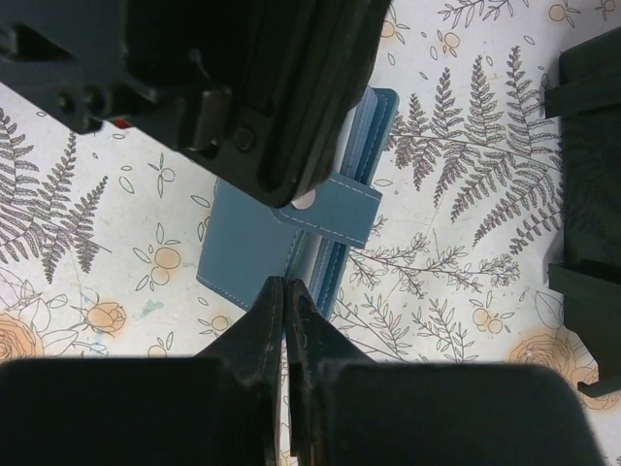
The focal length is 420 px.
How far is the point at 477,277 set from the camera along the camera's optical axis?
9.06 inches

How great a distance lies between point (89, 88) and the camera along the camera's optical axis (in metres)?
0.054

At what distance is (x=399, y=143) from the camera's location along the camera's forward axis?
0.708 feet

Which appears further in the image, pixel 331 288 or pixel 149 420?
pixel 331 288

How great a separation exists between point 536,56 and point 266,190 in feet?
0.694

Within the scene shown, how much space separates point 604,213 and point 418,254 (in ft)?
0.278

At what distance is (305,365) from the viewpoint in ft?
0.245

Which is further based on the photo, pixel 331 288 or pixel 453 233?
pixel 453 233

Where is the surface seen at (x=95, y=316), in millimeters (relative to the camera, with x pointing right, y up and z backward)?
(-110, -42, -207)

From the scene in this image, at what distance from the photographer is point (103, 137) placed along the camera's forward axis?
198 mm

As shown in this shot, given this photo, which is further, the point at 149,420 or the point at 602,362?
the point at 602,362

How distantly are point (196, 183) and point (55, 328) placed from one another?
0.341 ft

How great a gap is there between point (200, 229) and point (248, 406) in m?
0.173

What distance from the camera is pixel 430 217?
0.223 m

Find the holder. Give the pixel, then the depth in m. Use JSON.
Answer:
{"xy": [246, 252], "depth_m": 0.164}

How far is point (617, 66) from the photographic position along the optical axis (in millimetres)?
177

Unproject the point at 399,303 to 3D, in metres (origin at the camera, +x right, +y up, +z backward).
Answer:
(0.047, -0.038, -0.226)

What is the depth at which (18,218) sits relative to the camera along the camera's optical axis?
197 millimetres
